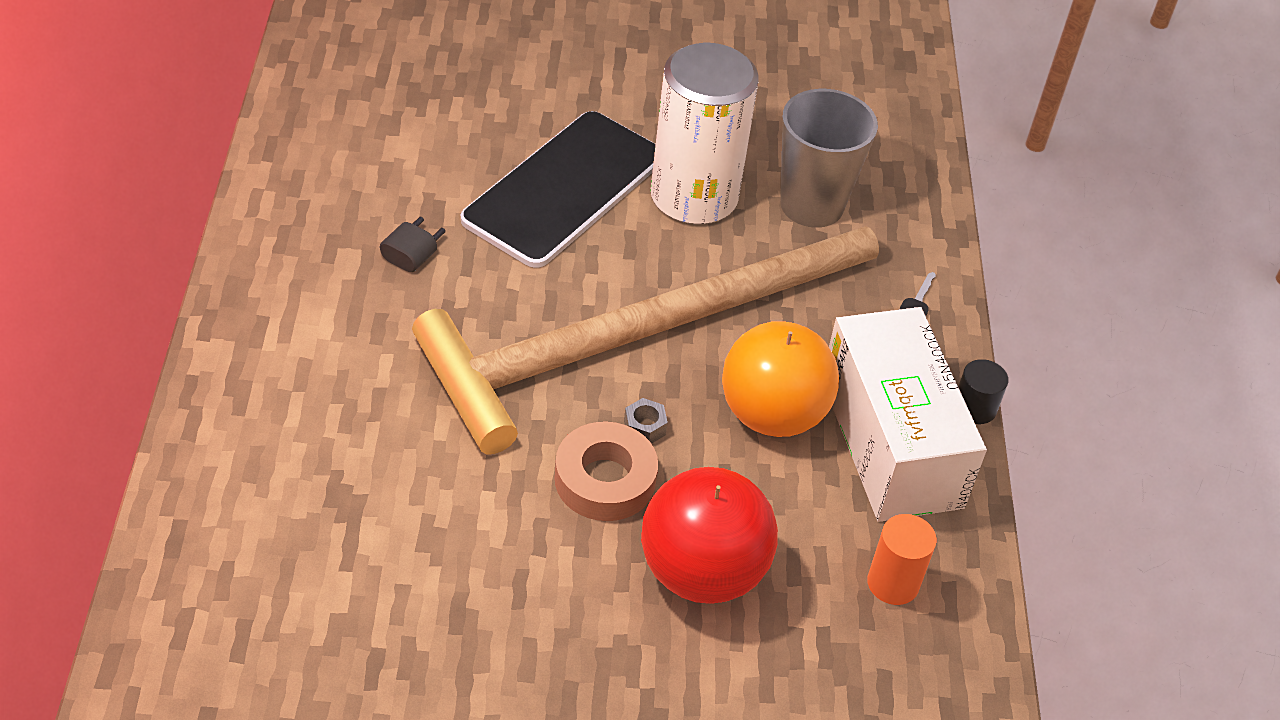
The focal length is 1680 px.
How far back from the lens is the surface at 524,370? Tell me briefly.
Answer: Somewhere near 111.2 centimeters.
distance camera the surface at 809,392
Tell me briefly.
Answer: That's 106.7 centimeters.
Please tell me the depth of the plug at 409,245 as seen from the camera. Tell me briefly.
Answer: Somewhere near 117.5 centimeters.
The surface at 119,92 and the nut at 650,413: which is further from the camera? Tell me briefly.
Answer: The surface at 119,92 is further away.
